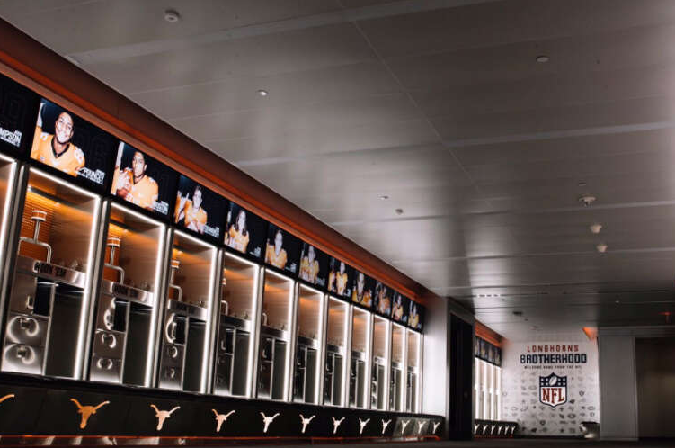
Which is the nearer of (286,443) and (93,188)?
(93,188)

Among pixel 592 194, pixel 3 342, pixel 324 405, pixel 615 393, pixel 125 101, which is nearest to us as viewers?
pixel 3 342

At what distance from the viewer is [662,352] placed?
66.6ft

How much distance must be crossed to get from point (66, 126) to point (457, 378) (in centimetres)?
1207

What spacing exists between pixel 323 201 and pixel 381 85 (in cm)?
348

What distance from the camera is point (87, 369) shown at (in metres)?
6.42

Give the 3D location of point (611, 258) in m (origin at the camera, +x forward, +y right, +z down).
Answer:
(11.48, 4.58, 0.57)

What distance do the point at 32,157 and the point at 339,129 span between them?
2699mm

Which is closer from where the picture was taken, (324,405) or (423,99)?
(423,99)

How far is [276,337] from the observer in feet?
32.0

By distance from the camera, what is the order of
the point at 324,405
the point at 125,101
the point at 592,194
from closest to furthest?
the point at 125,101, the point at 592,194, the point at 324,405

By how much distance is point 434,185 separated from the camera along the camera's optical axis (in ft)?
27.8

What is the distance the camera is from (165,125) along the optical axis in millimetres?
7723

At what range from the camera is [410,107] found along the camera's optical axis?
6.44m

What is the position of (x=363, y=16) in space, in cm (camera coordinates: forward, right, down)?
(505, 19, -145)

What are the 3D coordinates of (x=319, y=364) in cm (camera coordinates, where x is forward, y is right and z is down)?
(1072, -26, 213)

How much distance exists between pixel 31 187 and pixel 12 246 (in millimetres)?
776

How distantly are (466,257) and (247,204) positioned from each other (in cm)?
429

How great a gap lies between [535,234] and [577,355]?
493 inches

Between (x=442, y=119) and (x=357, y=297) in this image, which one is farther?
(x=357, y=297)

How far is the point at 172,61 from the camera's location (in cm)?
596

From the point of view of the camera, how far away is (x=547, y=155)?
7336 mm

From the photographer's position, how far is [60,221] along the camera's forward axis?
22.7 feet
